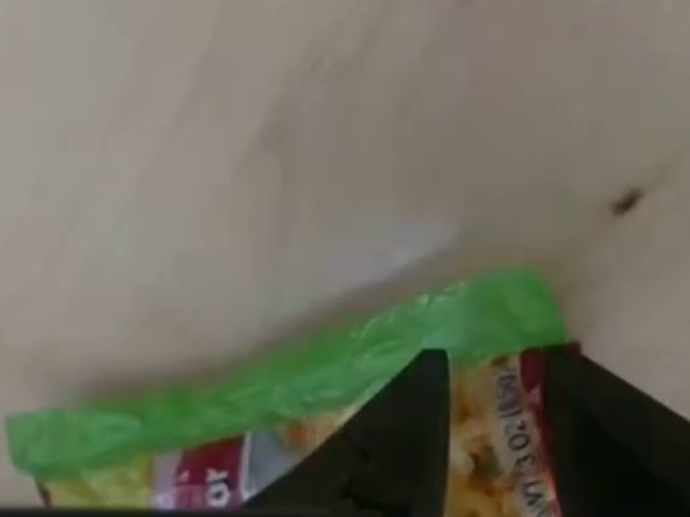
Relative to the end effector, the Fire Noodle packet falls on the left.
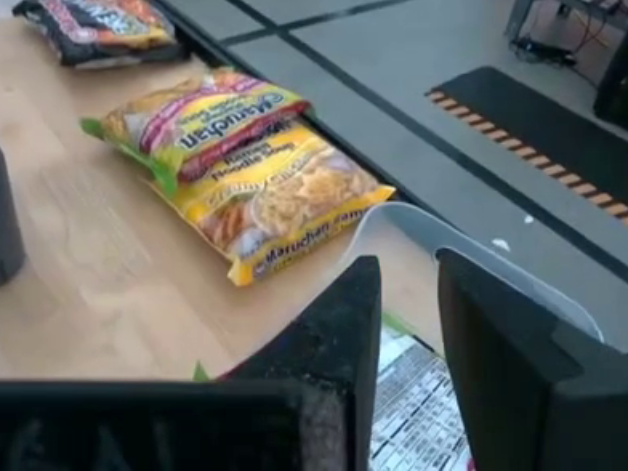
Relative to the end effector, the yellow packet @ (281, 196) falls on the left.
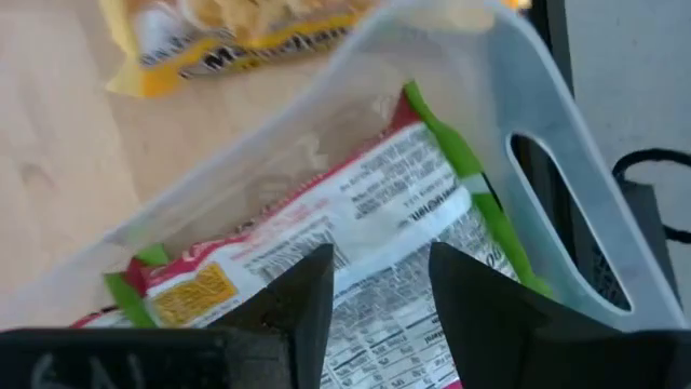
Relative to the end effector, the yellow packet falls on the left.
